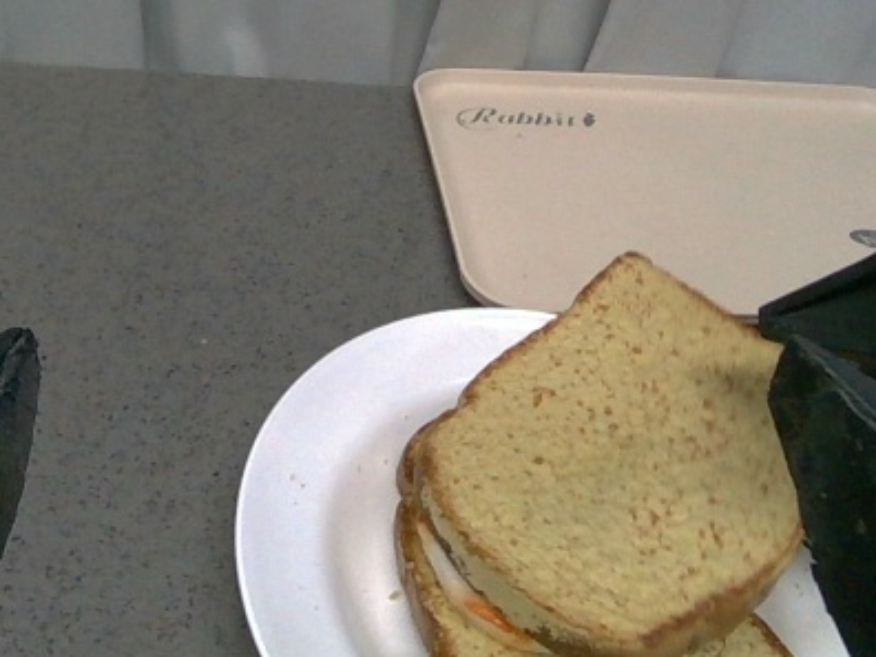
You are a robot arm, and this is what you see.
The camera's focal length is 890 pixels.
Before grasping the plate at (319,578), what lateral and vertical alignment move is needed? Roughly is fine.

Left 1 centimetre / down 19 centimetres

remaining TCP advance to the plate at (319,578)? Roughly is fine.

~12 centimetres

